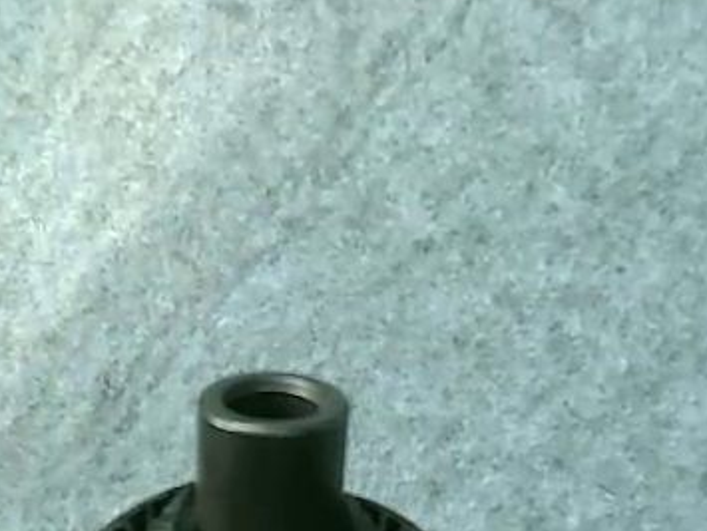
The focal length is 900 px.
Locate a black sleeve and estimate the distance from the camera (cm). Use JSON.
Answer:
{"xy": [273, 444], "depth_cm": 10.4}

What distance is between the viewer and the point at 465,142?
0.609 ft

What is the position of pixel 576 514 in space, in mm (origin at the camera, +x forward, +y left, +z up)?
(158, -40, -44)

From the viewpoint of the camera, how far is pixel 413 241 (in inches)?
7.19

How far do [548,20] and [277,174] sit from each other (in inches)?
2.50

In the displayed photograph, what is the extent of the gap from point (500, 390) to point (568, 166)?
4.6 cm

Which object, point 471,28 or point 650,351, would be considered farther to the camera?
point 471,28

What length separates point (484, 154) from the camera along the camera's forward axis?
184mm

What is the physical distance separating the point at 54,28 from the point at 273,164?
0.07m

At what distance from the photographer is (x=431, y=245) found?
0.594 ft

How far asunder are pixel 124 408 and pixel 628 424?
0.338 ft

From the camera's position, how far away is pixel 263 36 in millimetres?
208

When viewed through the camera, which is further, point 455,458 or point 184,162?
point 184,162

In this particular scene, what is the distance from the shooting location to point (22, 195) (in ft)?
0.71

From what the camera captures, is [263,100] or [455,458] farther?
[263,100]

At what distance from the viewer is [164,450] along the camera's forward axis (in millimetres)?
185

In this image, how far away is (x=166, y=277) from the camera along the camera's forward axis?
0.646 ft

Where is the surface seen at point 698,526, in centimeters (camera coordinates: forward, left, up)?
(15.2, -5.9, -4.4)
